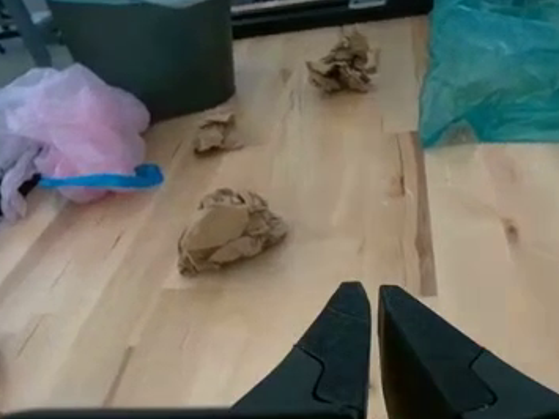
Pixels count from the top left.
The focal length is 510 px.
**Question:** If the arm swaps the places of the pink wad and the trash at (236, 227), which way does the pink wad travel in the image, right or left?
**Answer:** right

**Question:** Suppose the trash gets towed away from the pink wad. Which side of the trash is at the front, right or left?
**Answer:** right

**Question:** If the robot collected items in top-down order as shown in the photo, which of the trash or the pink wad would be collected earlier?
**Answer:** the pink wad

